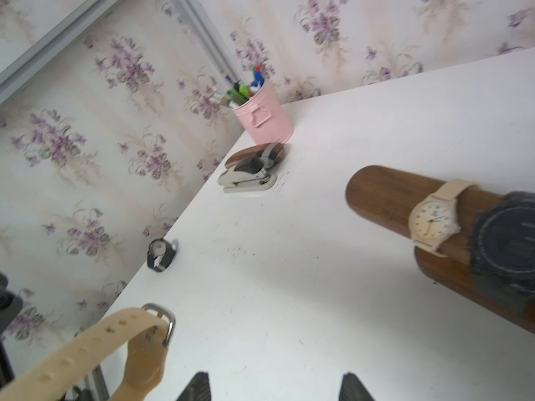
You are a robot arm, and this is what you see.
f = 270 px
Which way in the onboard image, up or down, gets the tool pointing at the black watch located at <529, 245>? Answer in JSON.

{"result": "up"}

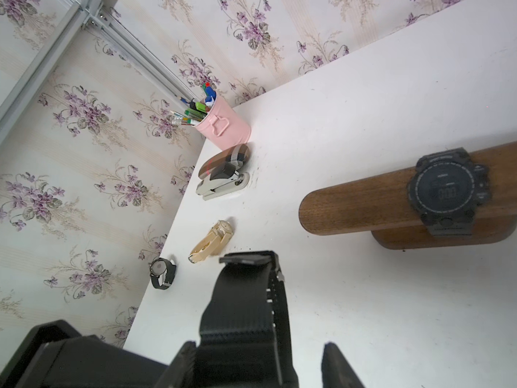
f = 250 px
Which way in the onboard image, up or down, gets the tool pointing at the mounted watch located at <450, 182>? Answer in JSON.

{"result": "up"}

